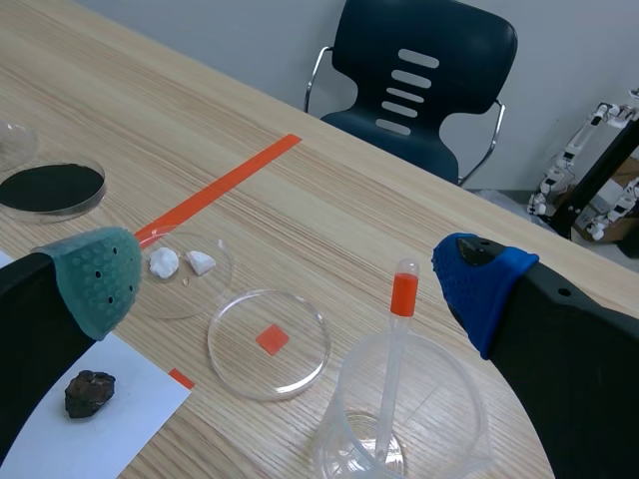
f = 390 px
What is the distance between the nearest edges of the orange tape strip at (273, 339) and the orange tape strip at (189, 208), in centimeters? 13.7 centimeters
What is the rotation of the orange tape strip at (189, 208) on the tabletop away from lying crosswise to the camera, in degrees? 57 deg
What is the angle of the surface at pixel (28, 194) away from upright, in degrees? 89 deg
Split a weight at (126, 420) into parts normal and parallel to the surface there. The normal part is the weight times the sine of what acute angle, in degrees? 90 deg
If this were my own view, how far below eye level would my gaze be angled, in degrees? 44 deg
